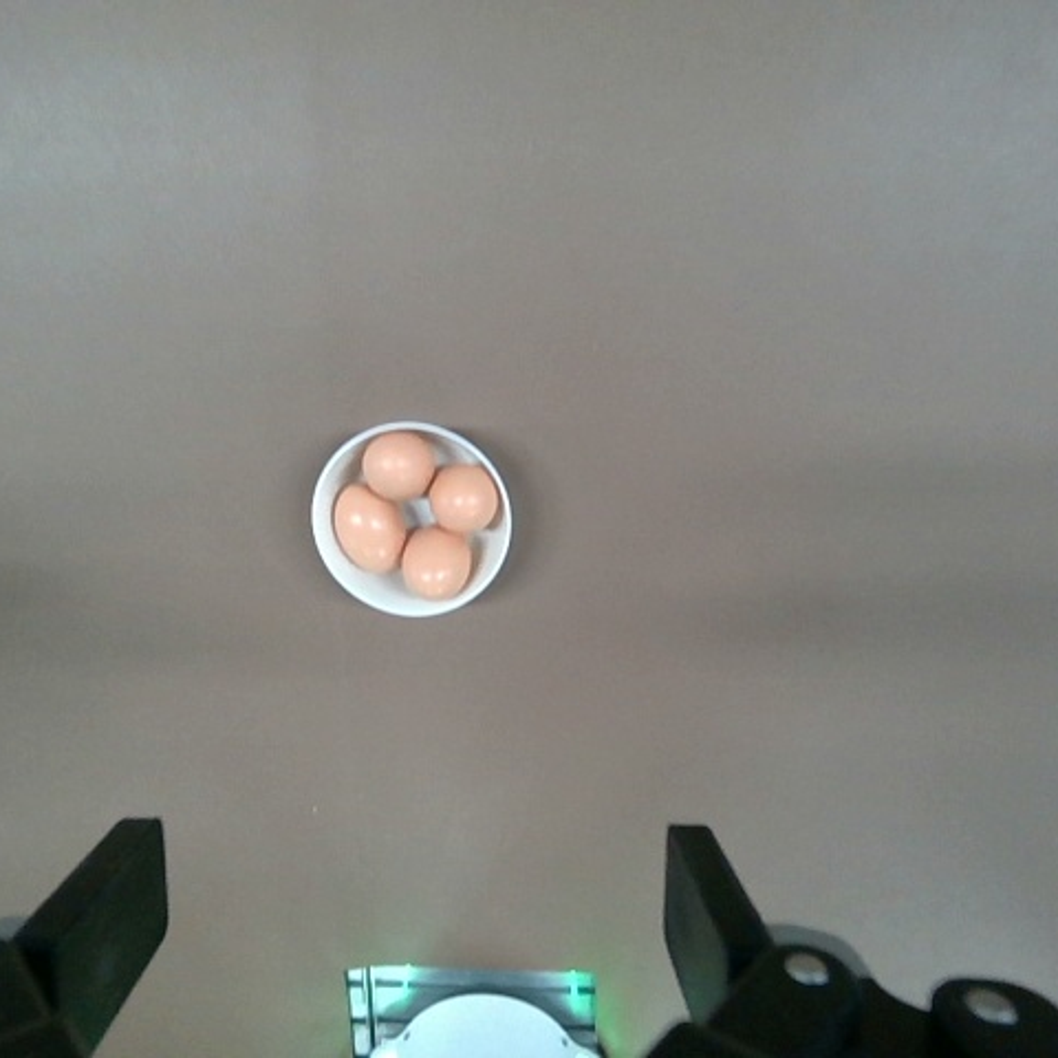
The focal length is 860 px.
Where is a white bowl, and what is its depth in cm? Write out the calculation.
Pixel: (382, 594)
Edges: (311, 519), (510, 519)
Span in the image = 510 - 311 = 199 px
Physical span ≈ 12.1 cm
Depth = focal length * physical span / span in the image = 860 * 12.1 / 199 = 52.3 cm
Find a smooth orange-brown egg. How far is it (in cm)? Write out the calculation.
Pixel: (397, 461)
Edges: (362, 465), (435, 465)
Span in the image = 435 - 362 = 73 px
Physical span ≈ 4.2 cm
Depth = focal length * physical span / span in the image = 860 * 4.2 / 73 = 49.5 cm
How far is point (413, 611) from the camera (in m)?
0.526
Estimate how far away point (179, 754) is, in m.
0.620
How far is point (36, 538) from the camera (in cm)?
57.4
